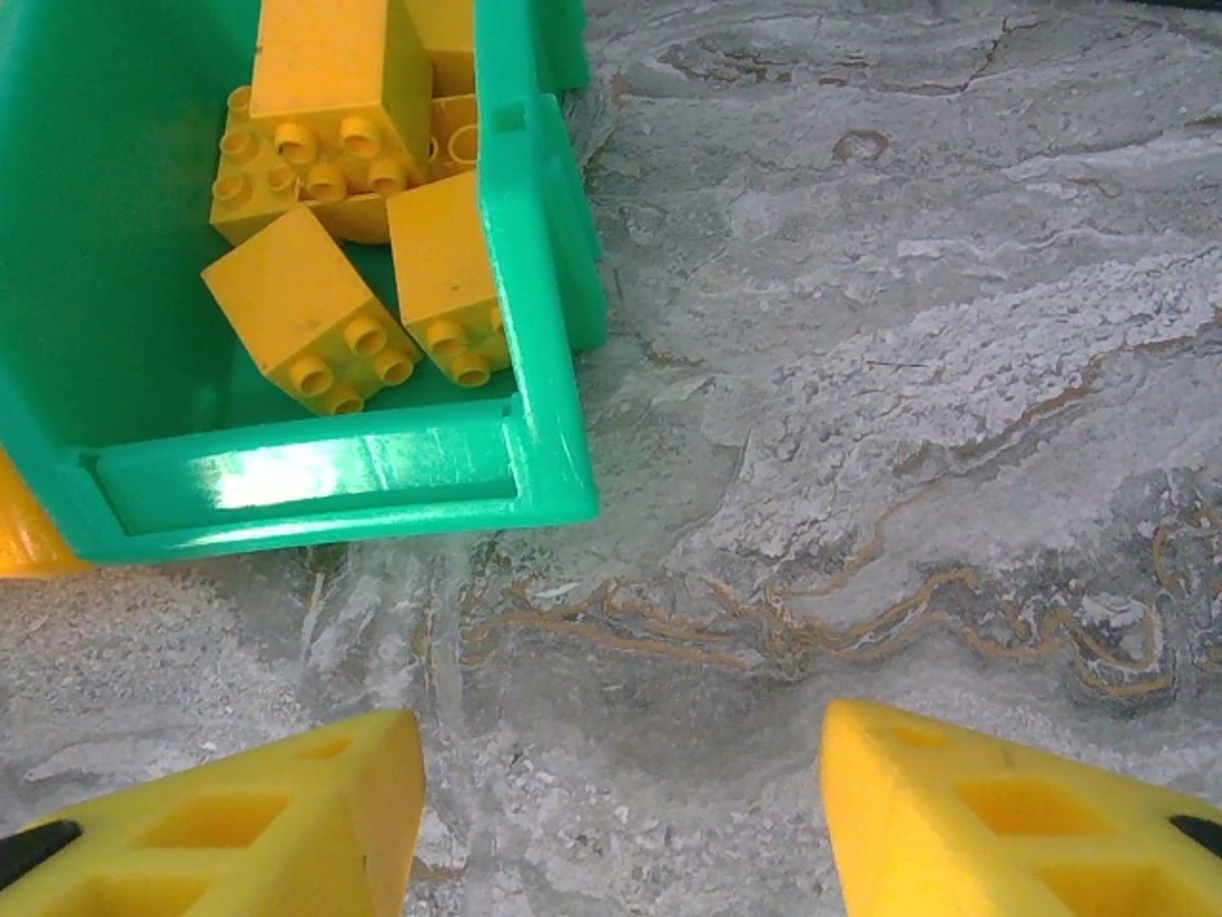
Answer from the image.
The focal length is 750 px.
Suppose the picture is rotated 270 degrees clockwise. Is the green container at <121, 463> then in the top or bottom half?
bottom

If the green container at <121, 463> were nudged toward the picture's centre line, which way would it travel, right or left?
right

